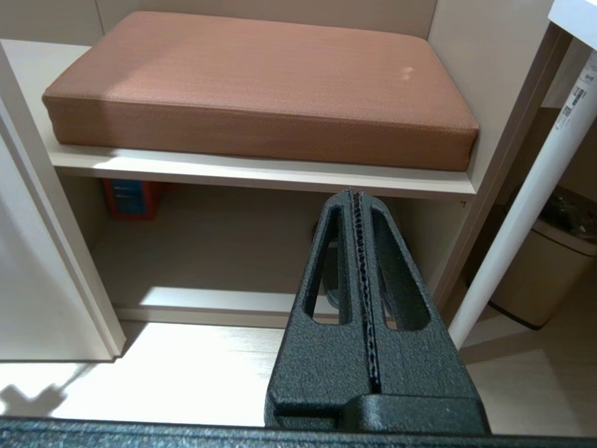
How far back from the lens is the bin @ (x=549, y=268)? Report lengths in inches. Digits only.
32.8
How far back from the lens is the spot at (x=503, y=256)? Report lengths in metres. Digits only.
0.621
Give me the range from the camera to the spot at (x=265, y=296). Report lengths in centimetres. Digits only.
91.0
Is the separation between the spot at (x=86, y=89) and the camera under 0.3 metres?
Nope
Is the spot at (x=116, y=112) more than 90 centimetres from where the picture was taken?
Nope
